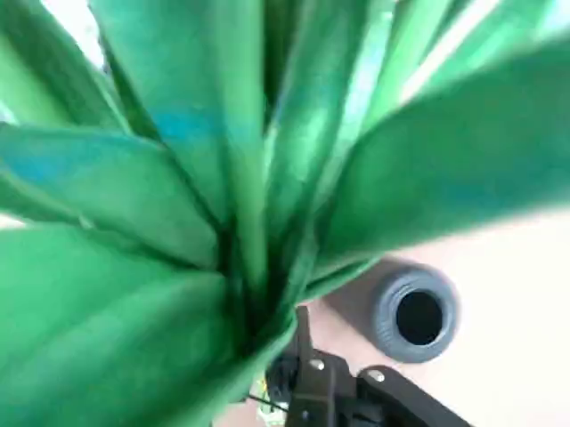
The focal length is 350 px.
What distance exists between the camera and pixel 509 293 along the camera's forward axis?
470 mm

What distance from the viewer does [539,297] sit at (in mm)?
477

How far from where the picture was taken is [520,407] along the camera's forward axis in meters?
0.465

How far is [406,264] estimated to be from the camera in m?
0.335

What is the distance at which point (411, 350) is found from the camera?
1.025ft

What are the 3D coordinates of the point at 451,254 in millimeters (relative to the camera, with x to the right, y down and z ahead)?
(220, 51, 460)

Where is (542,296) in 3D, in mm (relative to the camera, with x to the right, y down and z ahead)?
(358, 112, 478)

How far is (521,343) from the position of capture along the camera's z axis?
1.540 feet

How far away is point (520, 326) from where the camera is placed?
470 mm

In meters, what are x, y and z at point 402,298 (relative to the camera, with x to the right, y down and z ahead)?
(0.106, 0.075, 0.317)

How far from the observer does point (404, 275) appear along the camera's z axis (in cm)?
31.9

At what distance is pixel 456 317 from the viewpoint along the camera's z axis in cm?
32.5

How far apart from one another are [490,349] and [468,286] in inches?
3.63

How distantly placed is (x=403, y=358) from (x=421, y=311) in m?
0.049

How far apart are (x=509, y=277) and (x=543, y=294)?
0.059 metres
